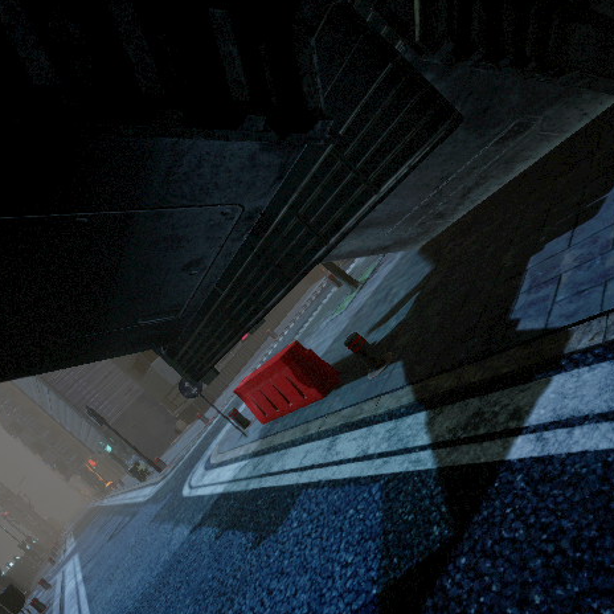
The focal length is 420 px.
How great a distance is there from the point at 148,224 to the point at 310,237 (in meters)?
1.19

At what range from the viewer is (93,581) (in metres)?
11.0

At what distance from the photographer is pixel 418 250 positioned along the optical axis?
9083mm

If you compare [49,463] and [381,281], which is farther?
[49,463]

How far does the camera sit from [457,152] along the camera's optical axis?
573 cm

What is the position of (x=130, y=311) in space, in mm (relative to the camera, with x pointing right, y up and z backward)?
(-1808, -44, -4208)

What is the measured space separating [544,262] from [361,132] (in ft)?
8.63

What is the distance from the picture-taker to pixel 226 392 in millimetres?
19299

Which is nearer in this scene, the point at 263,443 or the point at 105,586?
the point at 263,443

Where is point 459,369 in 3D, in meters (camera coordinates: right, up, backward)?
(1.40, -0.58, -4.00)

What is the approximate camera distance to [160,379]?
804 inches

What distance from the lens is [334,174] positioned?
2812 millimetres

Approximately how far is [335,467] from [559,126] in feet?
18.2

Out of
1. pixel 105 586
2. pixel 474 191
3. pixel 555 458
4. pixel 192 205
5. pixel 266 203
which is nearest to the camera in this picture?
pixel 555 458

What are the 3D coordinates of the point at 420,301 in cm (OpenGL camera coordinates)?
(166, 9, -641)

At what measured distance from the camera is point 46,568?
29.8 m

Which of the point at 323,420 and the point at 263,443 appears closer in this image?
the point at 323,420

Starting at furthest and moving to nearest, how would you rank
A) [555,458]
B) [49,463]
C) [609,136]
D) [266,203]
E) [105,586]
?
[49,463]
[105,586]
[609,136]
[266,203]
[555,458]

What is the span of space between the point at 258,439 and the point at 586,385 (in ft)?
20.6

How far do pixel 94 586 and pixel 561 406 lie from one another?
12.1m

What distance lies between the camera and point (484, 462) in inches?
113

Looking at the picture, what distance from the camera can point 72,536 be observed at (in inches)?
1337

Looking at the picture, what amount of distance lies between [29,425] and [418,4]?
1785 inches
